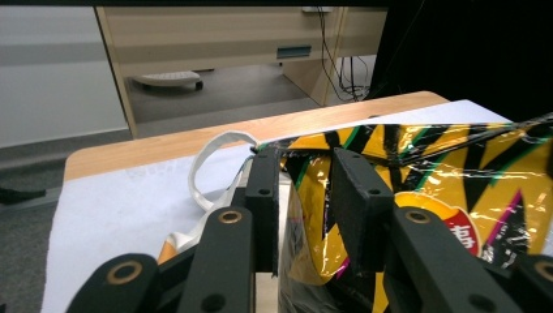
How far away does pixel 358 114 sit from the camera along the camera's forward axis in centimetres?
59.2

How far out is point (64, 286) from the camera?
0.252 meters

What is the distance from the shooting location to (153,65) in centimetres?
130.7

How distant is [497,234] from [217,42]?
142.9 centimetres

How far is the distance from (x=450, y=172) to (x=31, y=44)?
4.600ft

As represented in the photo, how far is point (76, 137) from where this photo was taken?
131.3 centimetres

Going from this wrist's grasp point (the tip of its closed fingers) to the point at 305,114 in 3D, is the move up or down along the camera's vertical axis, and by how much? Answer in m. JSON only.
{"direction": "up", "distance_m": 0.093}

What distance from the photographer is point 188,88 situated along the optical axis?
192.0 centimetres

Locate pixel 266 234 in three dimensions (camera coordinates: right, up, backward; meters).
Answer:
(-0.003, -0.021, -0.075)

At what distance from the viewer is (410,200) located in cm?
14.6

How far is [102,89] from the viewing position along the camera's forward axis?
1.233 m

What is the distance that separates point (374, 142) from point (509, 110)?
1.400m

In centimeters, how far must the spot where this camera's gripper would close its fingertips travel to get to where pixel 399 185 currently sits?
6.7

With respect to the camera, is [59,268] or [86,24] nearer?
[59,268]

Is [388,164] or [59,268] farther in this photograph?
[59,268]

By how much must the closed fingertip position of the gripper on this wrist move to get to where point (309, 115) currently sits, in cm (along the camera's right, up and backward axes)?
(5.6, 9.1, -45.8)

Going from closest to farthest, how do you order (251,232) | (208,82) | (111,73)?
(251,232) < (111,73) < (208,82)

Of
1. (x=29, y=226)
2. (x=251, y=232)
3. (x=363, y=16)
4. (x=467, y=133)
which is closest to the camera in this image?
(x=251, y=232)

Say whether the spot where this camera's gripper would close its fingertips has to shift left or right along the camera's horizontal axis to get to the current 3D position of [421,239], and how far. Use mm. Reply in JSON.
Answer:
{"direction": "right", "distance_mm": 22}

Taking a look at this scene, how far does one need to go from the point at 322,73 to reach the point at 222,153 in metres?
1.512

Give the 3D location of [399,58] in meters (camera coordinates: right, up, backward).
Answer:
(0.634, 0.510, -1.457)

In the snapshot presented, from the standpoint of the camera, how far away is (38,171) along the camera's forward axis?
1197mm

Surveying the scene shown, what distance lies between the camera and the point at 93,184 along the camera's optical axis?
0.351 m

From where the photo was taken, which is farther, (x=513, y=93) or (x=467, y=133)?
(x=513, y=93)

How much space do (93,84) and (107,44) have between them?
18.0cm

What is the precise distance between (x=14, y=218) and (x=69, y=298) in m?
1.083

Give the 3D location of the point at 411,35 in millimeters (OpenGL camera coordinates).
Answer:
(660, 593, -1381)
